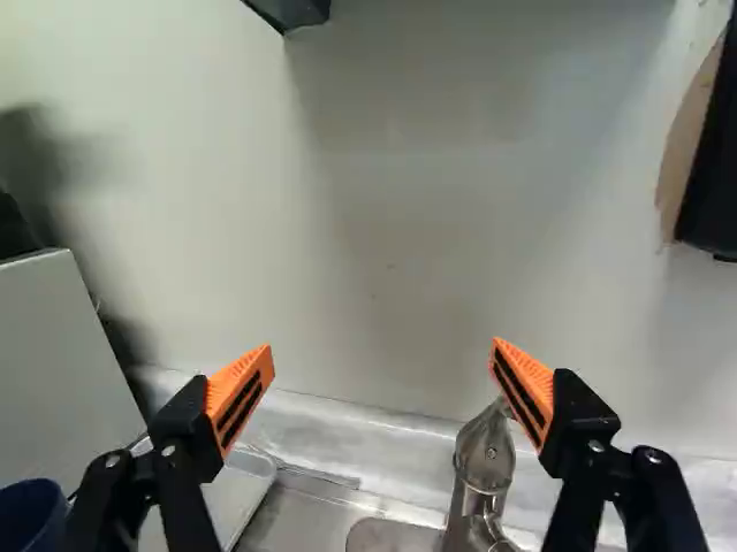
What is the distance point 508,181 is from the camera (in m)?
0.247

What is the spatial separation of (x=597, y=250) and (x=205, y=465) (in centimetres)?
32.2

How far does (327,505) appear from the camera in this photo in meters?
0.353

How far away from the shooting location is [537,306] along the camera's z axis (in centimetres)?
28.0

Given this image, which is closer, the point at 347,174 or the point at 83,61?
the point at 347,174

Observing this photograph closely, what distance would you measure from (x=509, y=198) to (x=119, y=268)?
1.788 ft

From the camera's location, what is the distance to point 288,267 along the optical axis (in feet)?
1.112

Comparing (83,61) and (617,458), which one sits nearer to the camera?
(617,458)

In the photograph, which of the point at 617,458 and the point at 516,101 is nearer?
the point at 617,458

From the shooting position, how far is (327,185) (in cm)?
29.0

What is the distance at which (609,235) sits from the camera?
0.242 meters

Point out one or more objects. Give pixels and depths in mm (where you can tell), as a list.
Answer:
- faucet (481,466): 215 mm
- cup (29,515)

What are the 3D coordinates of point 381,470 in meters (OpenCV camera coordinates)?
(0.004, 0.257, 0.379)

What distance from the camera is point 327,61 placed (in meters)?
0.248

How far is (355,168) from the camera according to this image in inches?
10.88

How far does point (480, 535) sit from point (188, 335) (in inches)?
17.76

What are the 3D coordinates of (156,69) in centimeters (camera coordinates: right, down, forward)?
(-24.3, -23.7, 29.2)

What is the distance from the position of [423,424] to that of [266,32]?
1.511ft
